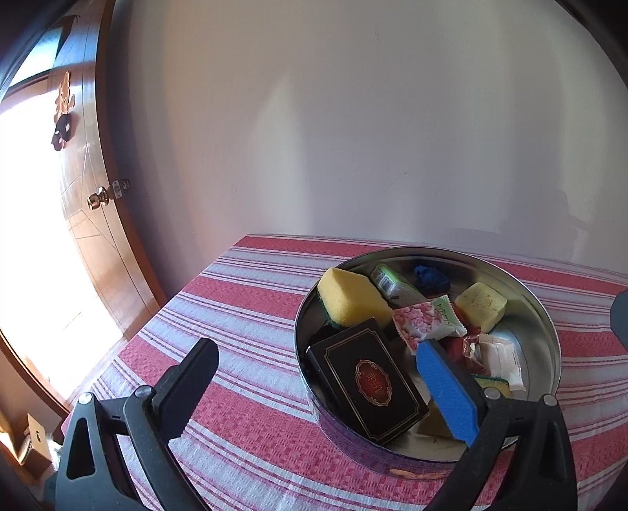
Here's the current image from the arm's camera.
Where in the image can you see the red oval label? Answer n/a if you can't see it.
=> (x=367, y=379)
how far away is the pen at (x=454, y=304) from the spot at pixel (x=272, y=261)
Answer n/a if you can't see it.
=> n/a
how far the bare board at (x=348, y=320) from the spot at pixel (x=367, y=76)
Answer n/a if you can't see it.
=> n/a
